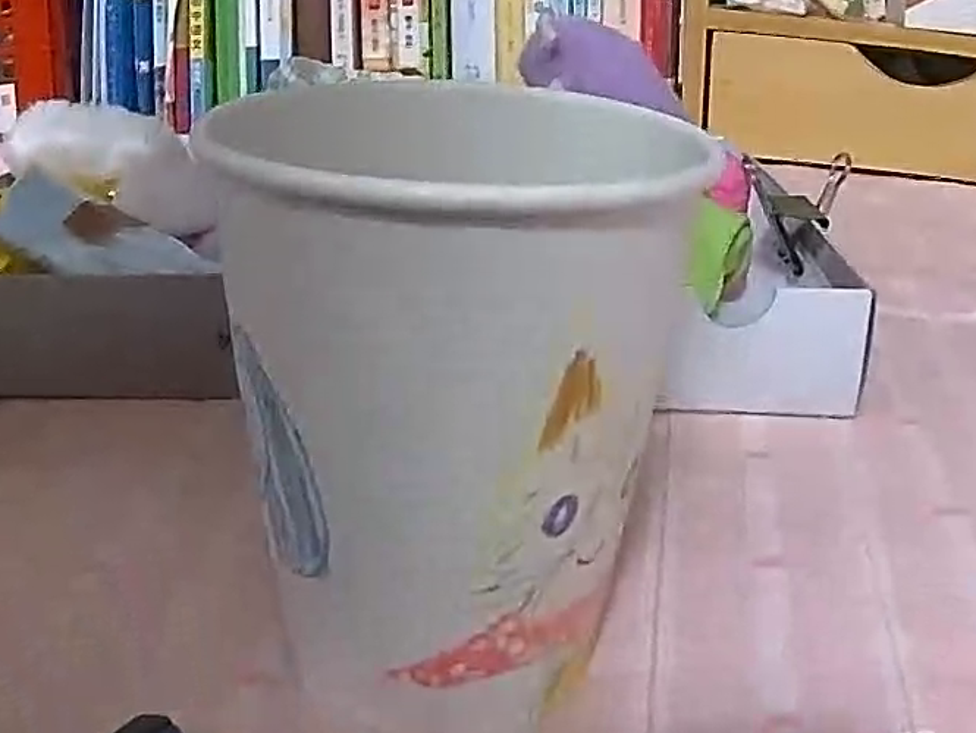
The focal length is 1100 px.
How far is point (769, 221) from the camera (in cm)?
34.9
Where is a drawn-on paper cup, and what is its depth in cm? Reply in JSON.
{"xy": [457, 297], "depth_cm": 12.7}
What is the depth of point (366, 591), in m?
0.155
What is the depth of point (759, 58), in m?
0.563
